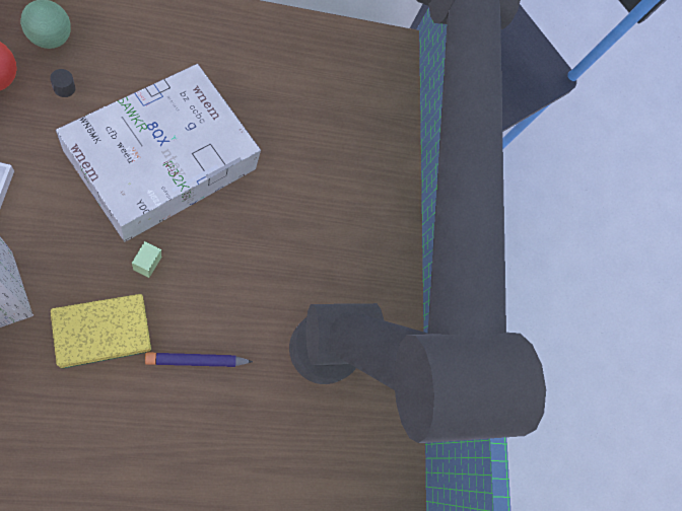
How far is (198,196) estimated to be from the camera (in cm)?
86.4

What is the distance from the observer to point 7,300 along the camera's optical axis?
0.685 metres

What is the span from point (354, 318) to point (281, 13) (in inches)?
23.75

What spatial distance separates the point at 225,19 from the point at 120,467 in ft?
2.293

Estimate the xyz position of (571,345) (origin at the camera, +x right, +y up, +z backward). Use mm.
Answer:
(705, -275, -1908)

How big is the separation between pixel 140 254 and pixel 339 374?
0.309 metres

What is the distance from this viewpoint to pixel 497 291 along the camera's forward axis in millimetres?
463

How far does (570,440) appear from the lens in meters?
1.807

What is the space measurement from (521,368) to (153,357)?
1.703 feet

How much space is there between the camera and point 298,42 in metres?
1.014

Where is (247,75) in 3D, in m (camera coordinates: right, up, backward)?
(-0.150, 0.287, -0.969)

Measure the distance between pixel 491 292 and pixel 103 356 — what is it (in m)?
0.518

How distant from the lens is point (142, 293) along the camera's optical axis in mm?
821

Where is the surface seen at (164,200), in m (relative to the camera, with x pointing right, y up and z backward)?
(-0.235, 0.074, -0.806)

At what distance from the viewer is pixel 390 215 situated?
0.955m

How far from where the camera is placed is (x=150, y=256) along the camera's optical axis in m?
0.805

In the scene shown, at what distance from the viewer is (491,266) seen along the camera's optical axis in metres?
0.471
